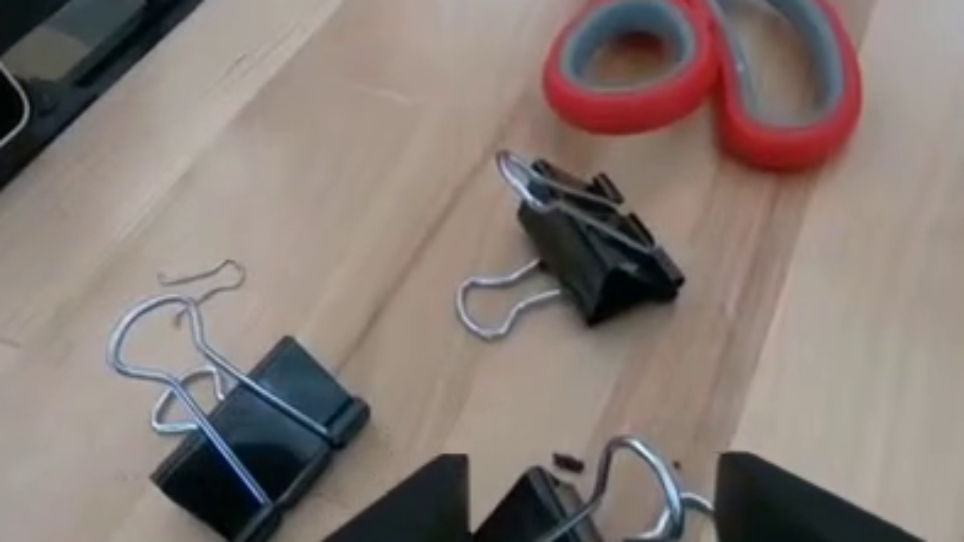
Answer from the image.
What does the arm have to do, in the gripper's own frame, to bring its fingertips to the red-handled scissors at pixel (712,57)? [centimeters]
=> right: 3.2, up: 5.4 and forward: 8.9
